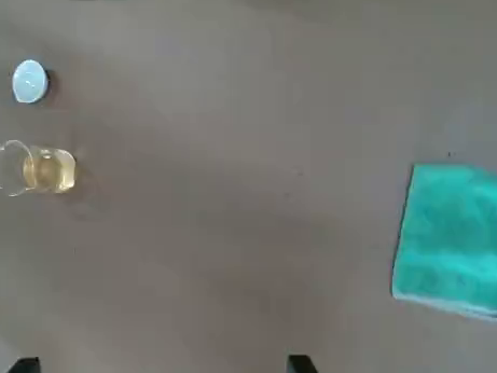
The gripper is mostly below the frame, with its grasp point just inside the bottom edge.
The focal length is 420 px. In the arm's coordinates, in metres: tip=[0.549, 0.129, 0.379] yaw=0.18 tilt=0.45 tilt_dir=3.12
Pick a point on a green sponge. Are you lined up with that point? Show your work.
Green sponge: pixel (464, 252)
Where the gripper would land: (323, 247)
Error right in the picture: about 0.142 m
Error up in the picture: about 0.002 m
Picture right, in the arm's axes = (cos(yaw), sin(yaw)) = (cos(0.18), sin(0.18)) = (0.984, 0.179)
Picture up, in the arm's axes = (-sin(yaw), cos(yaw)) = (-0.179, 0.984)
Move = error right * picture right + error up * picture up = 0.142 * (0.984, 0.179) + 0.002 * (-0.179, 0.984) = (0.139, 0.027) m
Goal = tip + move = (0.549, 0.129) + (0.139, 0.027) = (0.688, 0.156) m
Distance to move = sqrt(0.139^2 + 0.027^2) = 0.142 m
Lined up (within 0.02 m)? 0.142 >= 0.02, so no
